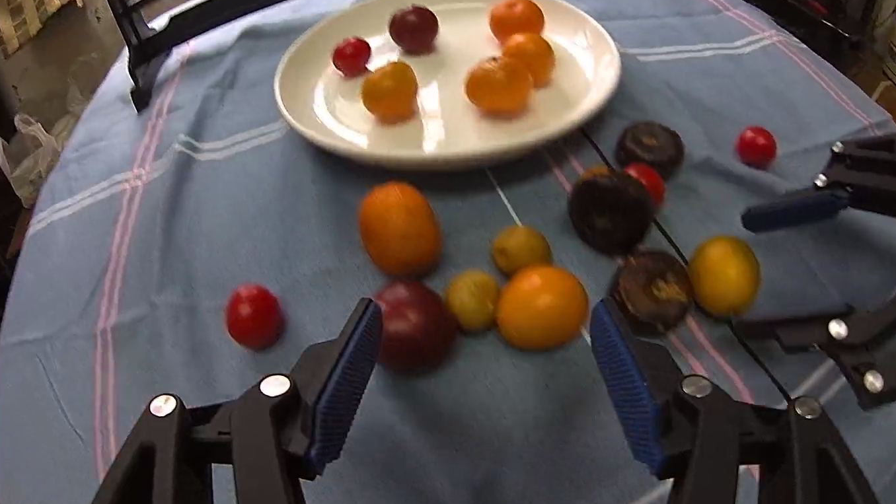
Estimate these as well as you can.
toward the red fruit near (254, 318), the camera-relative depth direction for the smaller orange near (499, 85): closer
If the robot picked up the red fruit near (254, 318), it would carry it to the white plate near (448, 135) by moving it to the right in the frame.
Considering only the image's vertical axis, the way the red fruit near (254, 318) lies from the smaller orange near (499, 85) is down.
